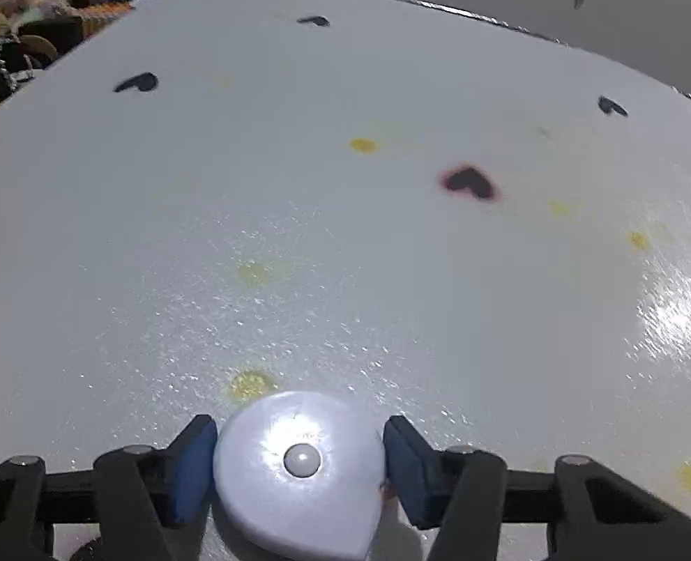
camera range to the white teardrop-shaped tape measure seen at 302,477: 14cm
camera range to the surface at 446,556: 7cm
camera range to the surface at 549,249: 25cm
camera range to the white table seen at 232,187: 25cm
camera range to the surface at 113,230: 22cm
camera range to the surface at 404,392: 19cm
